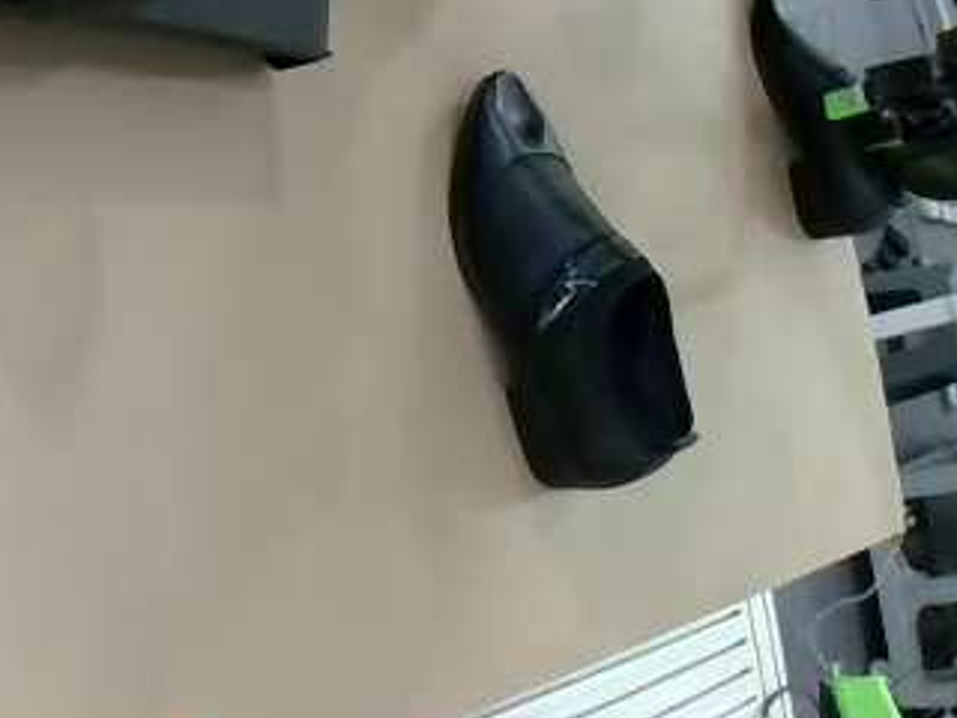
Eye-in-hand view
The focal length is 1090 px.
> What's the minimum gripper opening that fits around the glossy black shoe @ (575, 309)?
0.102 m
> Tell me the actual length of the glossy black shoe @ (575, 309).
0.269 m
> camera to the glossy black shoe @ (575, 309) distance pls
0.619 m
